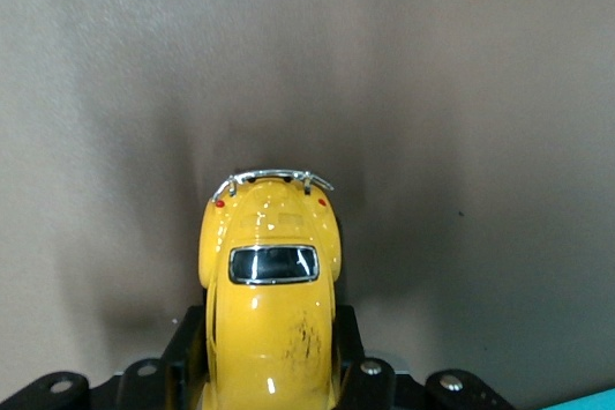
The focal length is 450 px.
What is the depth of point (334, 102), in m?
0.16
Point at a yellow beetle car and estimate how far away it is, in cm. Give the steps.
Location: (269, 239)
Edge pixels: (205, 301), (334, 301)
Size in the image = 334 - 205 = 129 px
True size ≈ 3.8 cm
Distance = focal length · true size / size in the image = 450 · 3.8 / 129 = 13.3 cm
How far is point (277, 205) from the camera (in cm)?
13.6
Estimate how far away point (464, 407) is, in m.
0.10
